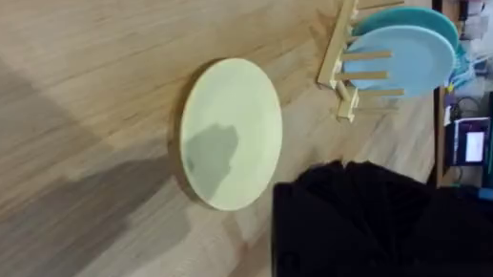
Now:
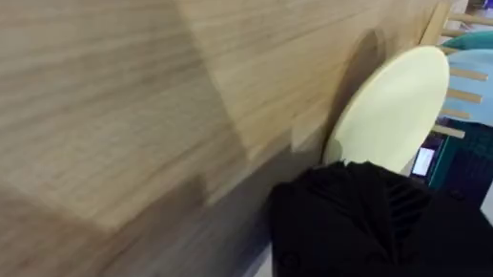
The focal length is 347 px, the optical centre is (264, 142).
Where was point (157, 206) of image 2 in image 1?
out of view
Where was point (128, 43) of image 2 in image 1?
out of view
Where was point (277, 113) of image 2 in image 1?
[77, 135]
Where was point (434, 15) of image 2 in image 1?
[342, 10]
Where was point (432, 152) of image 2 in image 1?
[482, 134]
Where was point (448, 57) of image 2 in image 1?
[355, 45]
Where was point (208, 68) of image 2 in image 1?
out of view
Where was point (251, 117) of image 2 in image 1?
[36, 142]
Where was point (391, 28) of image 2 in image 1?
[249, 39]
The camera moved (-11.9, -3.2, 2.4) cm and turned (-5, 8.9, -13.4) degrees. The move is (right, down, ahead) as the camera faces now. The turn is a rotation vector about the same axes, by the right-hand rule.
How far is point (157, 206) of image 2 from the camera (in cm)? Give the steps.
In image 1: out of view, so can't triangulate
Depth by eye: about 9.0 cm
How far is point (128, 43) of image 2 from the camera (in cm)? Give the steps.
In image 1: out of view, so can't triangulate
Depth by eye: about 6.7 cm
